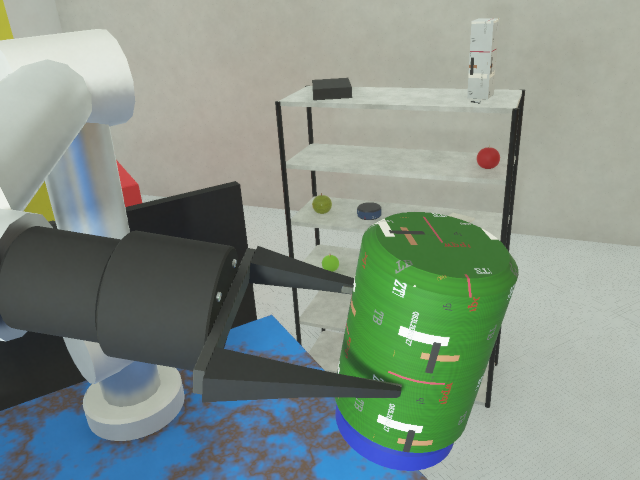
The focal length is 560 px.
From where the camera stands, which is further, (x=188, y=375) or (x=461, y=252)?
(x=188, y=375)

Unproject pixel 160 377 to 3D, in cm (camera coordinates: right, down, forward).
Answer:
(-21.3, 18.4, 75.4)

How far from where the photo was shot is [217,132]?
12.114ft

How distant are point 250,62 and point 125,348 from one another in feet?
10.871

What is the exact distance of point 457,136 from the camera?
3.122 meters

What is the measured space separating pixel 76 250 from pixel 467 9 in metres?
2.919

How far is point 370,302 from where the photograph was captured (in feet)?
0.902

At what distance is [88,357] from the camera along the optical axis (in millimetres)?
640

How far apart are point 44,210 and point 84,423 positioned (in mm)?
1418

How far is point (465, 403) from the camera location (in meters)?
0.293

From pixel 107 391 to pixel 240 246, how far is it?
35.4 cm

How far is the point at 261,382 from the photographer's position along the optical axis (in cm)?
26.2

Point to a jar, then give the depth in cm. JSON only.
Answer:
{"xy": [421, 334], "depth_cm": 26.3}

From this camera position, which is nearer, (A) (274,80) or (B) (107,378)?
(B) (107,378)

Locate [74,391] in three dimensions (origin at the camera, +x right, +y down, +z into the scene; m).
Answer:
(-0.344, 0.213, 0.792)

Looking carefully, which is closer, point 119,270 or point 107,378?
point 119,270

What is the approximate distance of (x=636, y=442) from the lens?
1.829m

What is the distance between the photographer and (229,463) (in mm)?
660
